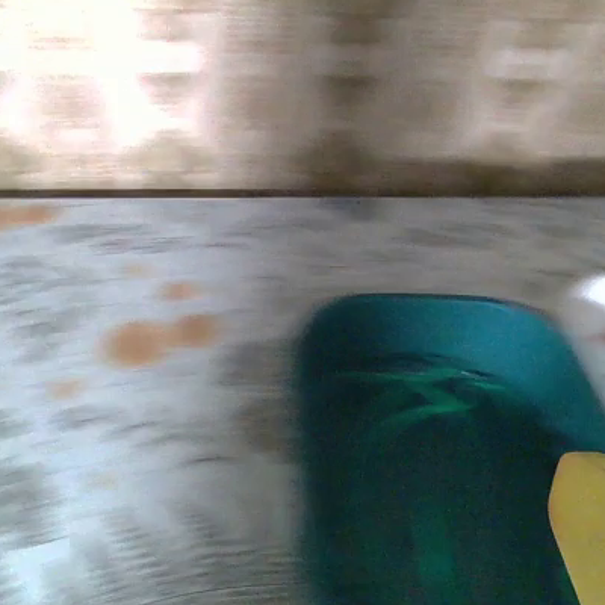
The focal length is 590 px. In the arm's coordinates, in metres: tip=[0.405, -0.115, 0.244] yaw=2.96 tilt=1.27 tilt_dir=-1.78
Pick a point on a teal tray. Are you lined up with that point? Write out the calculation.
Teal tray: at (360, 516)
Going straight down, the gripper lands: below the picture
Error right in the picture ~ 0.071 m
Error up in the picture ~ 0.094 m
Picture right, in the arm's axes = (cos(yaw), sin(yaw)) = (cos(2.96), sin(2.96)) = (-0.984, 0.181)
Picture up, in the arm's axes = (-sin(yaw), cos(yaw)) = (-0.181, -0.984)
Move = error right * picture right + error up * picture up = 0.071 * (-0.984, 0.181) + 0.094 * (-0.181, -0.984) = (-0.087, -0.080) m
Target = tip + move = (0.405, -0.115) + (-0.087, -0.080) = (0.318, -0.195) m
Distance to move = sqrt((-0.087)**2 + (-0.080)**2) = 0.118 m
Lined up (within 0.02 m)? 0.118 >= 0.02, so no
